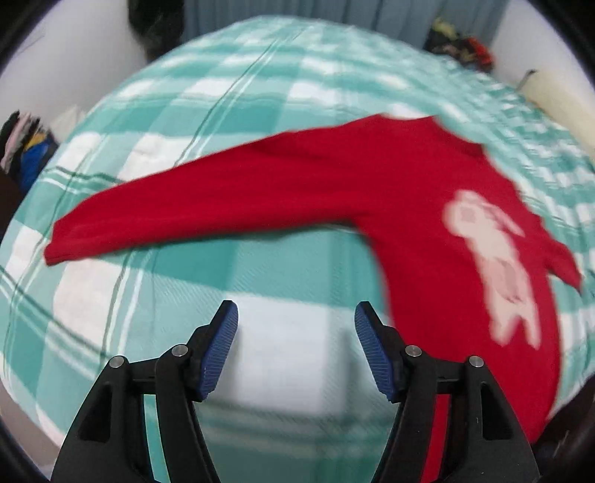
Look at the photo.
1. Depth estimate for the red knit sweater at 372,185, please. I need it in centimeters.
19.8 cm
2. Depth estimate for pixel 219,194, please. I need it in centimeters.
18.1 cm
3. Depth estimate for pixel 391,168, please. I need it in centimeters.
21.3 cm
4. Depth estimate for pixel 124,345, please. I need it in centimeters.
12.0 cm
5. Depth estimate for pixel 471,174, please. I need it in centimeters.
25.2 cm
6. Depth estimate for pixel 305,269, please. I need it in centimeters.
16.3 cm
